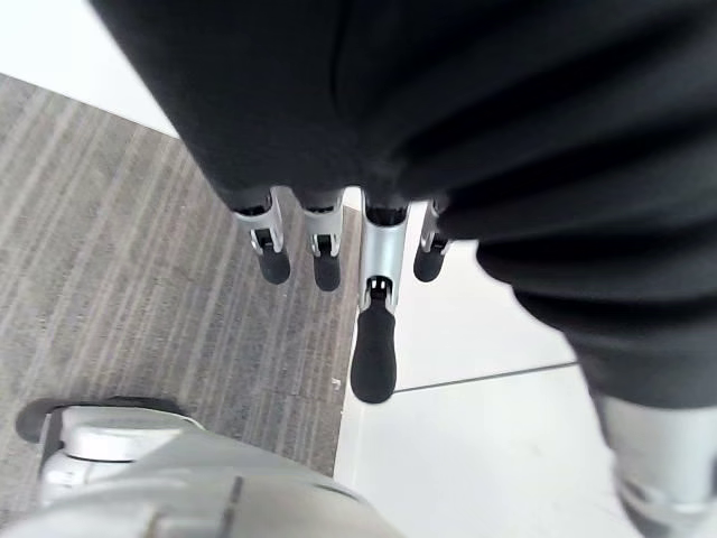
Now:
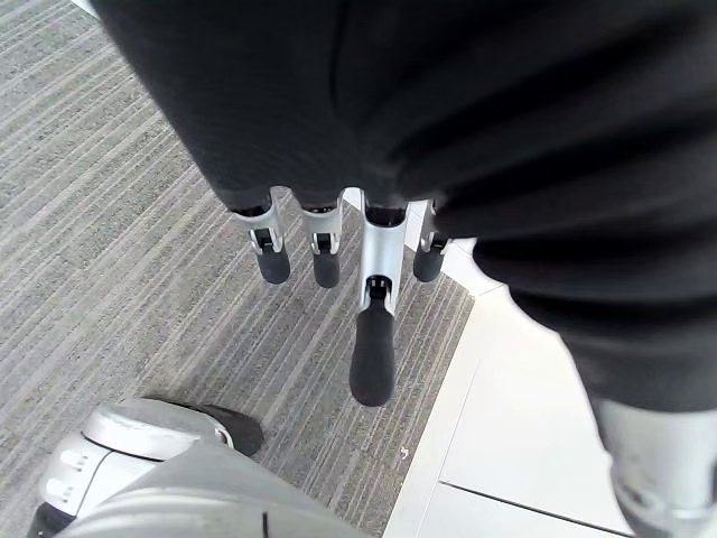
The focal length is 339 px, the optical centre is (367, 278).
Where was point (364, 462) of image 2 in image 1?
[299, 404]
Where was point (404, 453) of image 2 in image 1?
[337, 383]
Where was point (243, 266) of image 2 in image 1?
[104, 252]
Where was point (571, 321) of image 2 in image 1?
on the gripper
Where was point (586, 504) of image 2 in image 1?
[466, 367]
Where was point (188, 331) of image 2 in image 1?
[59, 337]
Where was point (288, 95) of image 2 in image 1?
on the gripper
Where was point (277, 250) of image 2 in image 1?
on the gripper
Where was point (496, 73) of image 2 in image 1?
on the gripper
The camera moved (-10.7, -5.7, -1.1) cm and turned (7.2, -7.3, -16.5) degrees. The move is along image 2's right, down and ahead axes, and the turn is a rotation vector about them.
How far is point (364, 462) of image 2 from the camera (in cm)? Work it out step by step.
Same point in image 1: (299, 404)
Lens distortion: small
Corrected for the turn = (299, 404) rotated by (-7.2, 7.3, 16.5) degrees = (300, 431)
Shift in x = 300 − 364 = -64 px
Pixels from centre = 300 − 367 = -67 px
Depth = (focal length × move right − pixels from centre × move ahead) / shift = (339 × (-10.7) − (-67) × (-1.1)) / (-64) = (-3627.3 − 73.7) / (-64) = -3701 / (-64) = 57.8 cm
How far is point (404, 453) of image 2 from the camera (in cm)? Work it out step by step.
Same point in image 1: (337, 383)
Lens distortion: small
Corrected for the turn = (337, 383) rotated by (-7.2, 7.3, 16.5) degrees = (343, 423)
Shift in x = 343 − 404 = -61 px
Pixels from centre = 343 − 367 = -24 px
Depth = (focal length × move right − pixels from centre × move ahead) / shift = (339 × (-10.7) − (-24) × (-1.1)) / (-61) = (-3627.3 − 26.4) / (-61) = -3653.7 / (-61) = 59.9 cm
